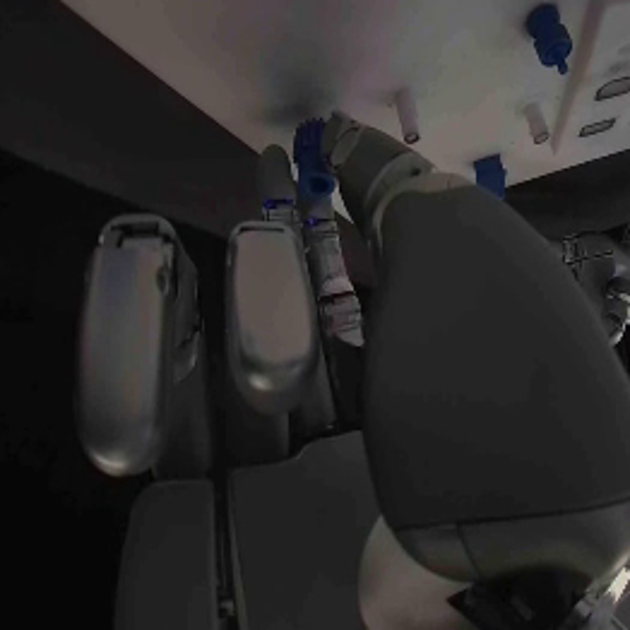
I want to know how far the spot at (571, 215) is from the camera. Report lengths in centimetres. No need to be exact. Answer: 33 cm
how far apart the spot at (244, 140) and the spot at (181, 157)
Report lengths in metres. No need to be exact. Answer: 0.04 m
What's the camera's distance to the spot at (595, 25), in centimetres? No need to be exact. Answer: 7 cm
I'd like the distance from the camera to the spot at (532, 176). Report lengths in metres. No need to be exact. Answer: 0.21 m
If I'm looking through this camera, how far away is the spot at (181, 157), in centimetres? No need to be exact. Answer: 16 cm
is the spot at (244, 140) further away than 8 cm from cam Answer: yes
